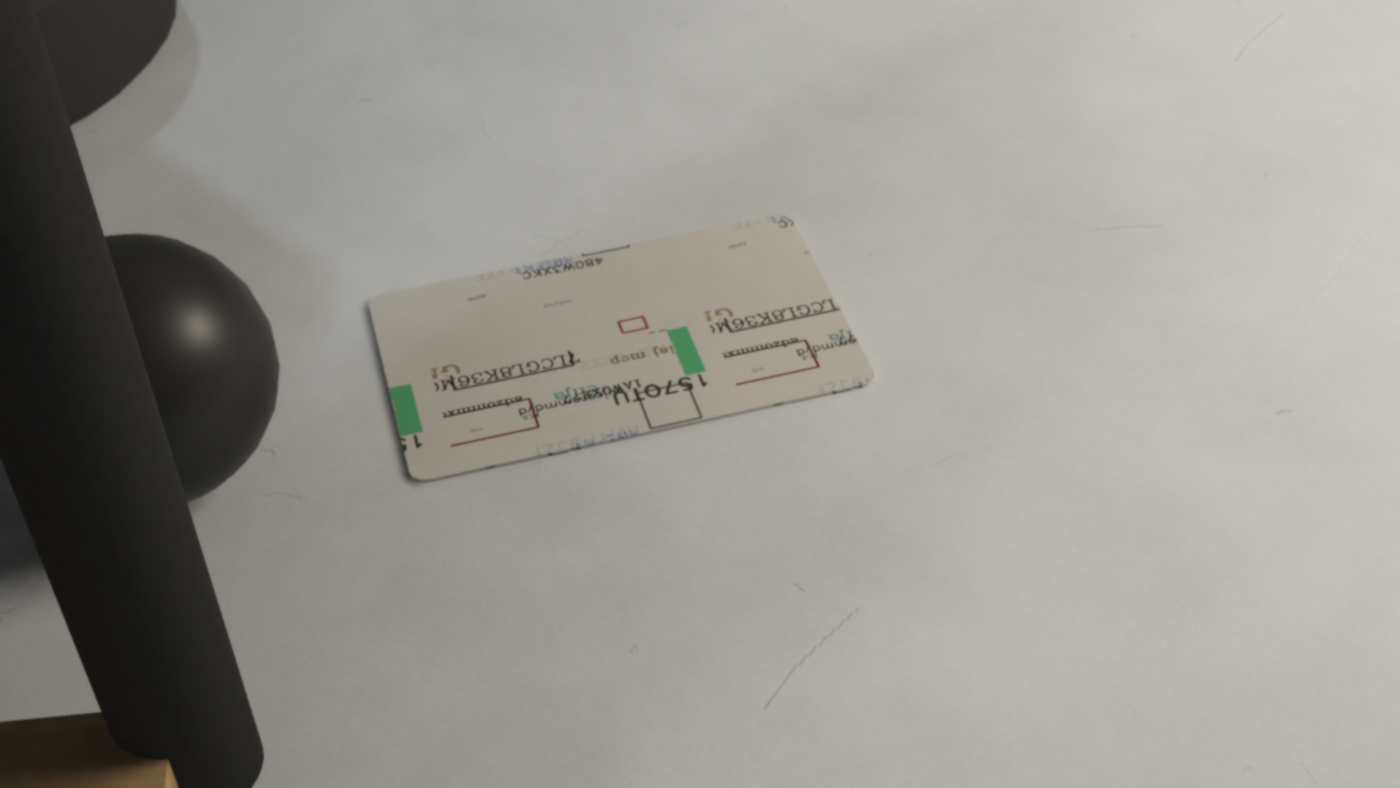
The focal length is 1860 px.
z offset pixel 315,125 from the card at 610,346: 6.0 cm
pixel 624,274 / the card at 610,346 distance: 2.2 cm
distance camera to pixel 1047,494: 31.7 cm
pixel 797,361 z-depth: 34.4 cm
distance from pixel 315,125 to pixel 446,477: 11.9 cm
